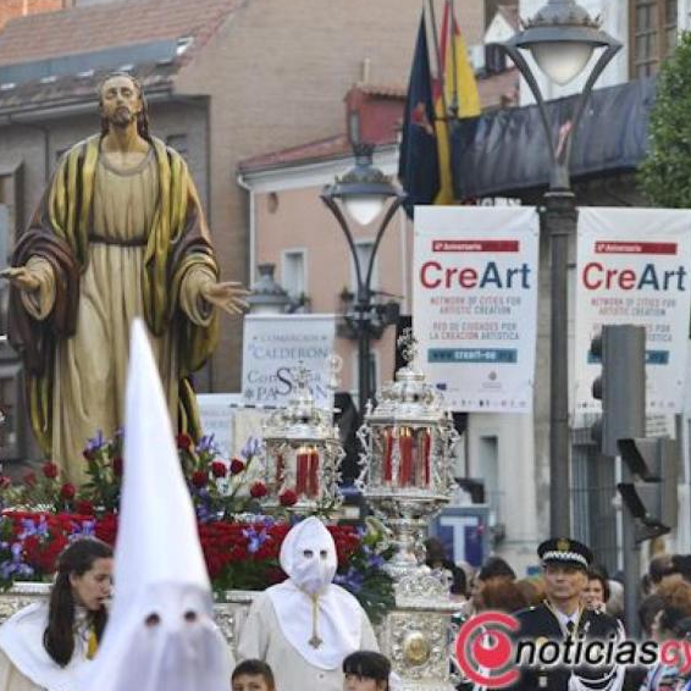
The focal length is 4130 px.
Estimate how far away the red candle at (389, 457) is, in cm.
2226.6
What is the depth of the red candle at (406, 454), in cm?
2225.0
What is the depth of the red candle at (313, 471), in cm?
2256.2
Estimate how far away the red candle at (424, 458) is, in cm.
2228.1
